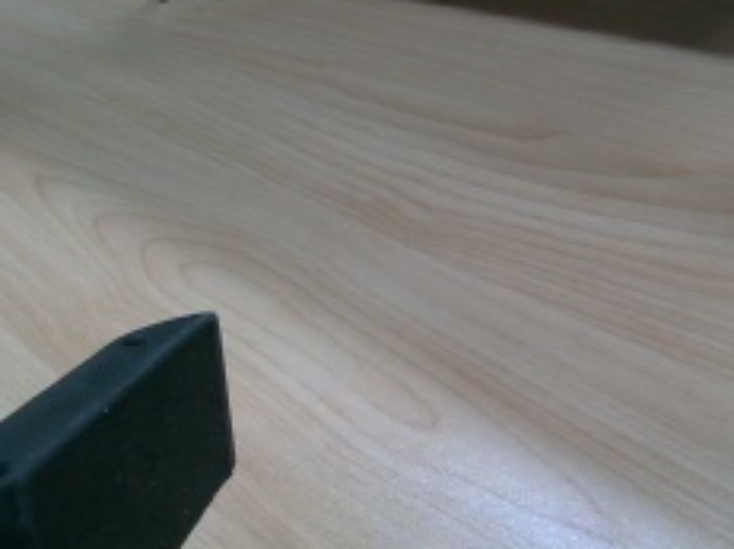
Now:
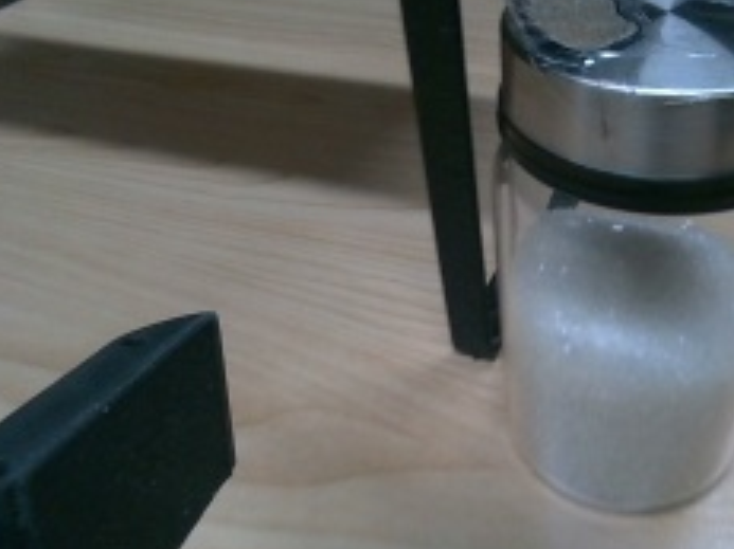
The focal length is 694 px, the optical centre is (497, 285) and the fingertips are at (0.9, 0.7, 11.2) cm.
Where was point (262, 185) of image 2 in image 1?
[624, 44]
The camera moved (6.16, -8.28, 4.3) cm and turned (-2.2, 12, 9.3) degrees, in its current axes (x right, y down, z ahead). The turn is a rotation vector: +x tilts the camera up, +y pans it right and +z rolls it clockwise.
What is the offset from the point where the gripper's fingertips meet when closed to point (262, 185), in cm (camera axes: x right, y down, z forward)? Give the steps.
Match in image 1: (624, 44)
Lens distortion: small
Corrected for the turn = (624, 44) rotated by (2.2, -12, -9.3) degrees = (436, 11)
Parallax in x = 436 - 262 = 174 px
Pixels from centre = 436 - 497 = -61 px
Depth = (focal length · move right - pixels from centre · move ahead) / parallax = (694 · 6.16 - (-61) · 4.3) / 174 = (4275.04 - (-262.3)) / 174 = 4537.34 / 174 = 26.1 cm
Right of the camera = (x - centre x) · depth / focal length = (262 - 497) · 26.1 / 694 = -8.8 cm
Down from the camera = (y - centre y) · depth / focal length = (185 - 285) · 26.1 / 694 = -3.8 cm
From the fingertips = (right, down, depth) - fingertips = (-8.8, -3.8, 26.1) - (0.9, 0.7, 11.2) = (-9.7, -4.5, 14.9) cm
Is that point where the fingertips would close? no
